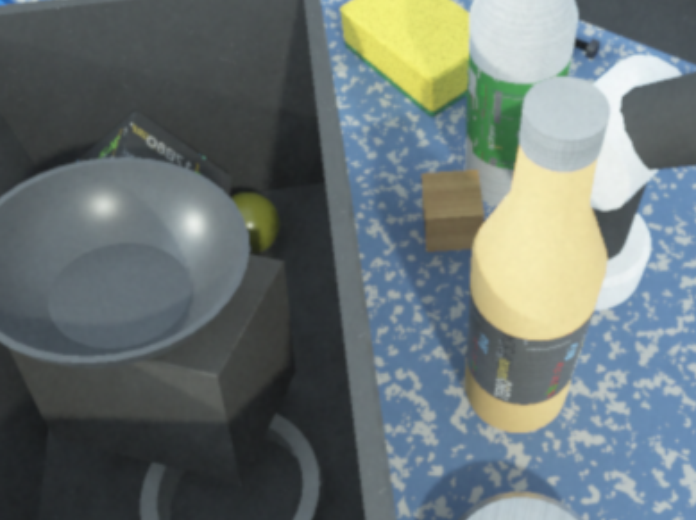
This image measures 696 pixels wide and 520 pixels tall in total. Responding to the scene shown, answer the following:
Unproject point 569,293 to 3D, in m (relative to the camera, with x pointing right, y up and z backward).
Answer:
(0.093, -0.014, -0.319)

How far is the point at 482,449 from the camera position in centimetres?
43.7

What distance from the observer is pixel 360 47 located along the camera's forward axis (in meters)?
0.607

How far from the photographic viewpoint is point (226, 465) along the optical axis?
39.1cm

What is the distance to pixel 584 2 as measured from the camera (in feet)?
5.486

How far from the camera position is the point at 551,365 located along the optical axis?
0.368 metres

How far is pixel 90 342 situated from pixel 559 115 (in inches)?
8.70

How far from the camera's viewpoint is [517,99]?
443mm

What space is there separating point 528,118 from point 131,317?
0.200 m

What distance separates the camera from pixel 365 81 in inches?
23.91

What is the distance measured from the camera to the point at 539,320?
0.330 metres

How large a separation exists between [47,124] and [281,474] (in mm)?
248

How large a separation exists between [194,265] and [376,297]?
15.2 centimetres

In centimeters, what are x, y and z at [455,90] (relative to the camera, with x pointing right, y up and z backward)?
(8.0, 12.5, -57.2)

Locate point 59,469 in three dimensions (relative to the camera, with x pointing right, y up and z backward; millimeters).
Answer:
(-161, -118, -456)

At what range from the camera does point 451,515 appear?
1.373 feet
